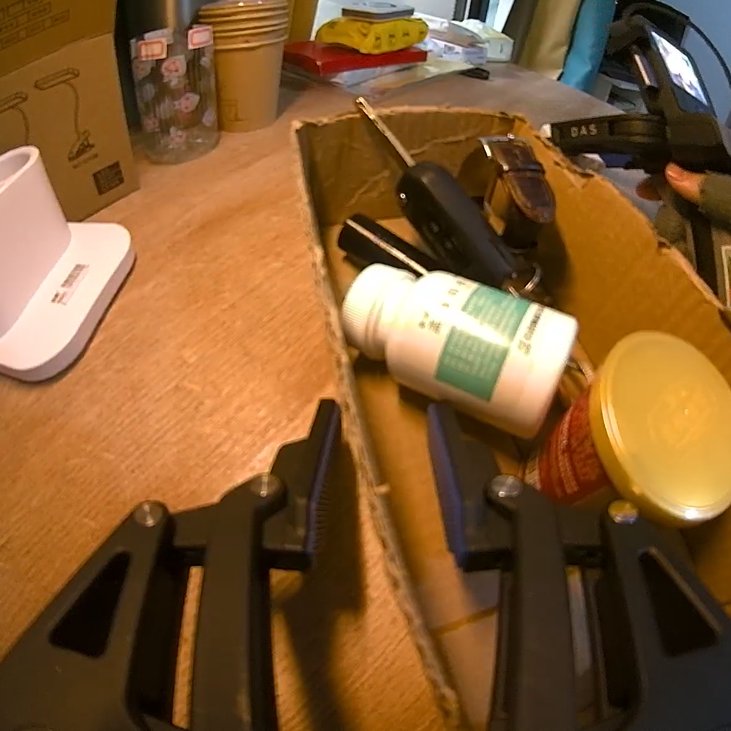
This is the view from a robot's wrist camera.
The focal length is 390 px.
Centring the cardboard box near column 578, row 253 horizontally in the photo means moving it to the left.
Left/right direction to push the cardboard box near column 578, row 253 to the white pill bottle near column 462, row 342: left.
